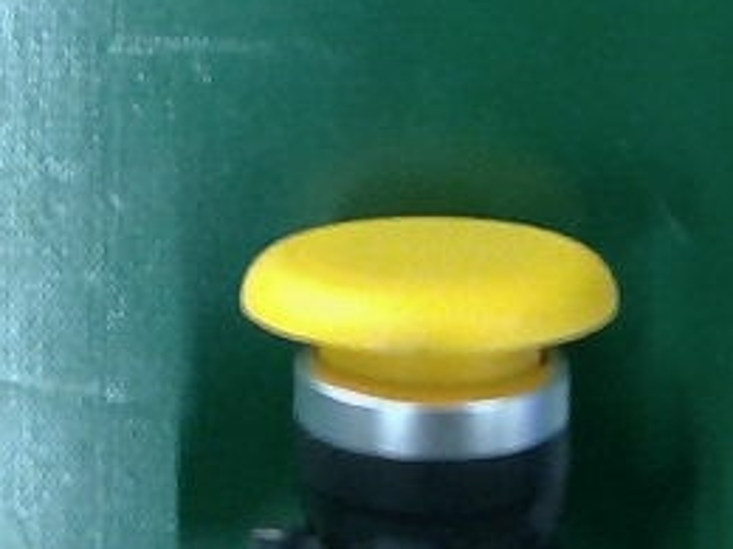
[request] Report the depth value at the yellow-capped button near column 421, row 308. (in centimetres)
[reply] 14.0 cm.
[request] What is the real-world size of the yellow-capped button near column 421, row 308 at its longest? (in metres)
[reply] Probably 0.043 m.
